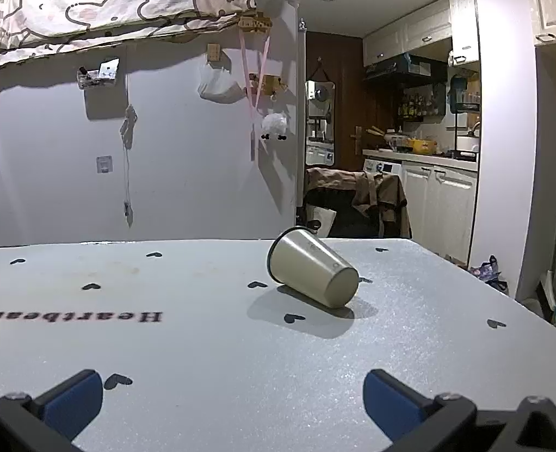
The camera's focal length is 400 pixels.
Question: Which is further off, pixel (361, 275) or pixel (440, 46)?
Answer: pixel (440, 46)

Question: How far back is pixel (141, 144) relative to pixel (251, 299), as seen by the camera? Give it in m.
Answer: 0.81 m

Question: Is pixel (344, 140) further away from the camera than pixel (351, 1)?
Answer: yes

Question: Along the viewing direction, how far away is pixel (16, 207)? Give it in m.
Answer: 1.26 m

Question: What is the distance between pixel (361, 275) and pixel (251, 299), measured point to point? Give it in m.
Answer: 0.20 m

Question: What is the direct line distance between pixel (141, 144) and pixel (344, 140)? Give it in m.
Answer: 2.60 m

